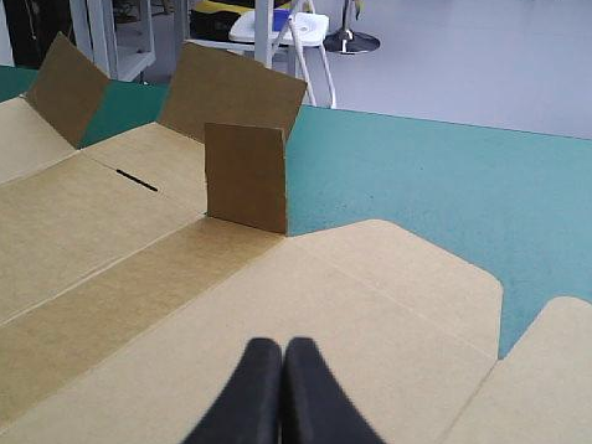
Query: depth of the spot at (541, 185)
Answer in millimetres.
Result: 646 mm.
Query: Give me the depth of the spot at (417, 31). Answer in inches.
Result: 149.6 in.
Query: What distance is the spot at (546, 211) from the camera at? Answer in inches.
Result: 23.7 in.
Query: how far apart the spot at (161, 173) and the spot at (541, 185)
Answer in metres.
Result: 0.389 m.
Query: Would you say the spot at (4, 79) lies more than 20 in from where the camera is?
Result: Yes.
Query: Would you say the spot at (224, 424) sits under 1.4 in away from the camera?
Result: No.
